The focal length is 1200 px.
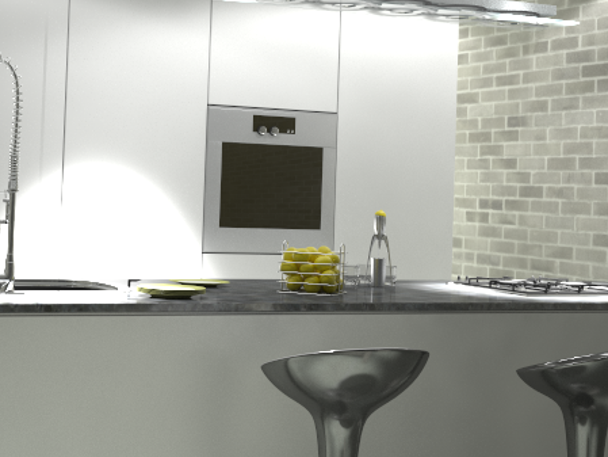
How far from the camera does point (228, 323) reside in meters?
3.65

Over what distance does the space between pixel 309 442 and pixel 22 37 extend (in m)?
2.42

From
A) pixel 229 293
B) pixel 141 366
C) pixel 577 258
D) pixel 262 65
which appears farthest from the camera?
pixel 577 258

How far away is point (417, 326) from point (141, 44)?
2.20 meters

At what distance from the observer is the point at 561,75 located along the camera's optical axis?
23.9 feet

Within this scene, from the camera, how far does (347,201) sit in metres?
6.02

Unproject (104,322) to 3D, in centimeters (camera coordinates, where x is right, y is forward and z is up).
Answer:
(-58, 346, -27)

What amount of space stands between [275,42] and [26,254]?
5.20ft

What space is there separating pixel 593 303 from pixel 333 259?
921 millimetres

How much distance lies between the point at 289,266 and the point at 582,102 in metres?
3.54

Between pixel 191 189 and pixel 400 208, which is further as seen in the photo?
pixel 400 208

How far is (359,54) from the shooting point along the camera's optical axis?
6.02m

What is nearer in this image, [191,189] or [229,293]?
[229,293]

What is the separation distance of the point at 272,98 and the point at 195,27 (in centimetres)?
52

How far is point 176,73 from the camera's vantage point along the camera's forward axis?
5.56 meters

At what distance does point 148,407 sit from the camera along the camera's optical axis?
3536 mm

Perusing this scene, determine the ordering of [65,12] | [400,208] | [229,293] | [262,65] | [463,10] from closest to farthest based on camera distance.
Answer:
1. [229,293]
2. [463,10]
3. [65,12]
4. [262,65]
5. [400,208]

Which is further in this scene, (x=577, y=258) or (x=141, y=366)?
(x=577, y=258)

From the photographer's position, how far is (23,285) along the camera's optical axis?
414cm

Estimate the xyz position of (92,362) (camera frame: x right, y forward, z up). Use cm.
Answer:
(-61, 345, -39)

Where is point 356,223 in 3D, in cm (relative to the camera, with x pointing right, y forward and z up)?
(26, 605, 3)

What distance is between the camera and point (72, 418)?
3428mm

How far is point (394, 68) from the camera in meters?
6.12
